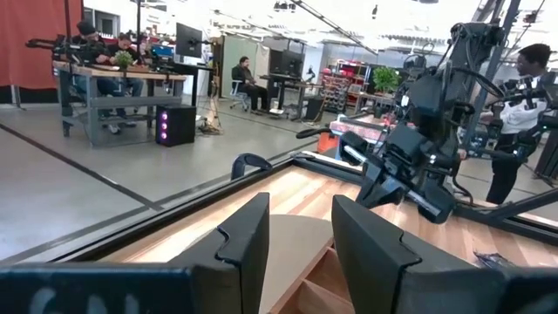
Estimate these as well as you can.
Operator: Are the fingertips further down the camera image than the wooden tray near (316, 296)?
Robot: no
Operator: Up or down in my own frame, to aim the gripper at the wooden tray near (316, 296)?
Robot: down
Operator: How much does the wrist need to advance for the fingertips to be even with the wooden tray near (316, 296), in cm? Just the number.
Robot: 13.2
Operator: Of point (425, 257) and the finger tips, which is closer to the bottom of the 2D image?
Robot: point (425, 257)
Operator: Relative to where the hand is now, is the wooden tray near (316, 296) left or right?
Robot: right
